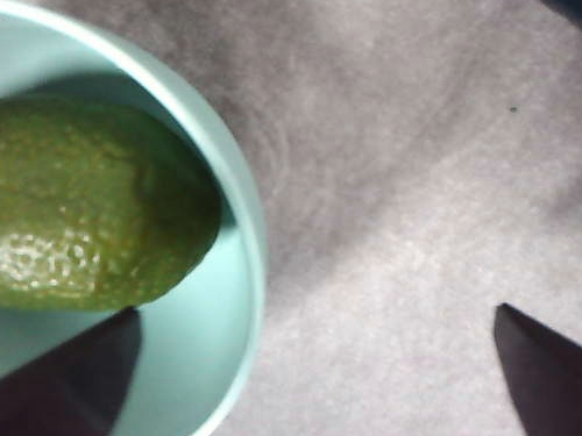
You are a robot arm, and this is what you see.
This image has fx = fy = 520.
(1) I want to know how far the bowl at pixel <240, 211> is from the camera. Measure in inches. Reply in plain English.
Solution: Seen from the camera, the bowl at pixel <240, 211> lies at a depth of 4.0 inches.
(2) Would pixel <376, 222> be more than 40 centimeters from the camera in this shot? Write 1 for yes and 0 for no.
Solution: 0
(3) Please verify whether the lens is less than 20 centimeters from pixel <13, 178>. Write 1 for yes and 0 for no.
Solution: 1
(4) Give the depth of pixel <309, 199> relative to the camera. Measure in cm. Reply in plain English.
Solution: The depth of pixel <309, 199> is 16.2 centimeters.
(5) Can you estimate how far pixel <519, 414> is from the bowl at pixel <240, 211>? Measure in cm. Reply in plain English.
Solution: A straight line from the bowl at pixel <240, 211> to pixel <519, 414> would be 7.2 centimeters long.
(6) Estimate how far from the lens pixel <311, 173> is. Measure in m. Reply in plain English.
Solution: Seen from the camera, pixel <311, 173> lies at a depth of 0.159 meters.
